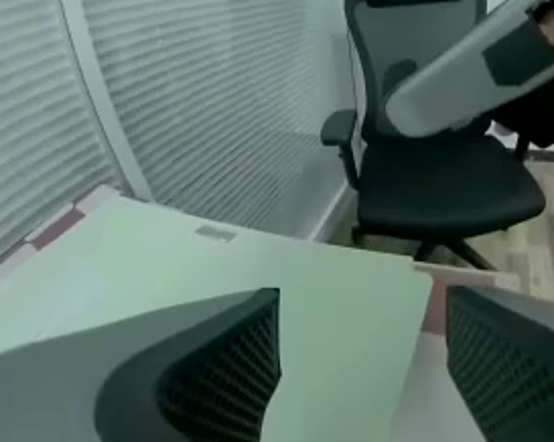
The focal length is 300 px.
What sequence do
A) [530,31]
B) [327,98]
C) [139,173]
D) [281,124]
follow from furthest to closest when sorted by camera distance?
[327,98] → [281,124] → [139,173] → [530,31]

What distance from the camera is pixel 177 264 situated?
0.235 meters

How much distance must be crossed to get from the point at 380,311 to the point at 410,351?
0.028 m

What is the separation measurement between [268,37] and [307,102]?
0.978 ft

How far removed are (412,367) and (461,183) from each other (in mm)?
722

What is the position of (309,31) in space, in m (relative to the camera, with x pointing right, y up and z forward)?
(0.084, 0.653, 0.932)

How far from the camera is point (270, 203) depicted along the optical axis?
3.259 ft

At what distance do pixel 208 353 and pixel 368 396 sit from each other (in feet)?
0.308

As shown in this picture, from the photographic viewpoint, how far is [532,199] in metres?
0.605

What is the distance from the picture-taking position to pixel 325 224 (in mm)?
1348

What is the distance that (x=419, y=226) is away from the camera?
71.2 cm

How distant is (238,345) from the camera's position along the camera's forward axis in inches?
3.22

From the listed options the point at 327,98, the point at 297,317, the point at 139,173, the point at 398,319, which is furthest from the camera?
the point at 327,98

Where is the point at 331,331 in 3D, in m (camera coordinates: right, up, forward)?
(0.026, -0.058, 0.161)

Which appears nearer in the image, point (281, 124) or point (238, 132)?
point (238, 132)

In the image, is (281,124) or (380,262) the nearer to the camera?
(380,262)

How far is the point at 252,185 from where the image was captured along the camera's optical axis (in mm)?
902

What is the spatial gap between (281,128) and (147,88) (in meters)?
0.468

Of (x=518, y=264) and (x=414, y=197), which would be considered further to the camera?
(x=518, y=264)

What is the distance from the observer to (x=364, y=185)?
2.815 feet

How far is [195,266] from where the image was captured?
0.748ft

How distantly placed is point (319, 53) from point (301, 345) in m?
1.104

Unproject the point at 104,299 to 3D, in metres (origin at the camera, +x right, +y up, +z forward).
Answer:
(-0.125, -0.059, 0.226)
